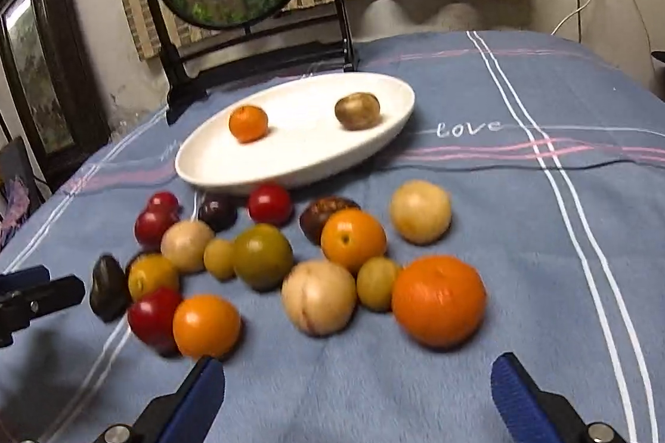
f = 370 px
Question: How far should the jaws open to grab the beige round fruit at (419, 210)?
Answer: 3.8 cm

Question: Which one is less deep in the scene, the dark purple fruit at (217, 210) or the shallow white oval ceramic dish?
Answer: the dark purple fruit

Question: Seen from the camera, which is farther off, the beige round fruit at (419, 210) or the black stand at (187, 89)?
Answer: the black stand

